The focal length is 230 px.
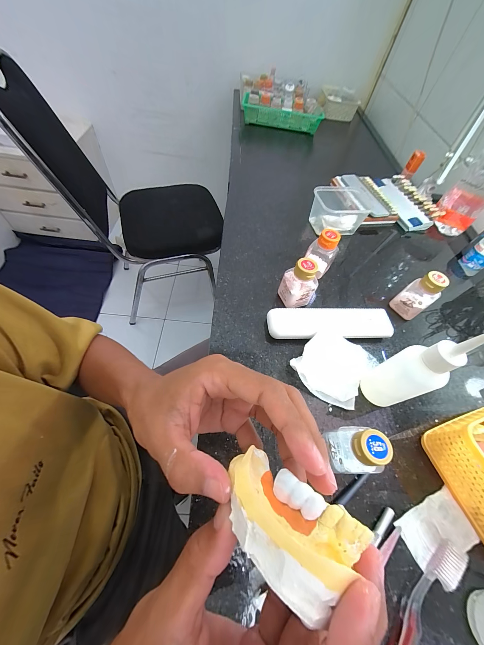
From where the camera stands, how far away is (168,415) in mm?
144

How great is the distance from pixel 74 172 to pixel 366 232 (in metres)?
1.018

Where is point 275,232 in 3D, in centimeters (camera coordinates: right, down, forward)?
(6.6, -17.5, 47.1)

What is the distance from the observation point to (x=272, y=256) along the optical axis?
0.429 m

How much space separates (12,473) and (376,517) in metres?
0.339

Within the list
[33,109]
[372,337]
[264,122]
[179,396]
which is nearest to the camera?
[179,396]

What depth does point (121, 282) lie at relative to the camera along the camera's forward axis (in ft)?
4.448

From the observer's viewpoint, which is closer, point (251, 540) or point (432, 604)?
point (251, 540)

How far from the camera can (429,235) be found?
1.901 feet

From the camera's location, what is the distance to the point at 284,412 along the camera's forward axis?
0.381 feet

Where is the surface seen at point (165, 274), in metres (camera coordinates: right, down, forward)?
(-0.319, -0.196, 0.988)

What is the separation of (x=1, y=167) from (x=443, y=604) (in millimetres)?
1795

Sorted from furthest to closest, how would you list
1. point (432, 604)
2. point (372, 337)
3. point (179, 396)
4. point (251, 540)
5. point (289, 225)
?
point (289, 225) > point (372, 337) > point (432, 604) > point (179, 396) > point (251, 540)

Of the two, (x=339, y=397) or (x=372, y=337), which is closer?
(x=339, y=397)

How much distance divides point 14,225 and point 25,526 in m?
1.687

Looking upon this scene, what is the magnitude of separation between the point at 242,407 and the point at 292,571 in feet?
0.294

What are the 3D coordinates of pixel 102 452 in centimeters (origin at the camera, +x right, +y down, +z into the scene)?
(-20.5, 19.3, 33.1)

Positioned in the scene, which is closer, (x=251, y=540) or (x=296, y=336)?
(x=251, y=540)

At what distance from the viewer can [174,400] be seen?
149mm

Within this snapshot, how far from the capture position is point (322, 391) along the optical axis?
0.969ft

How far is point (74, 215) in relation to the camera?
1.257 m

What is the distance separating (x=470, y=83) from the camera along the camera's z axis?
0.730m

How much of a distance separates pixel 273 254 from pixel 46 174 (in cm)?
66.7
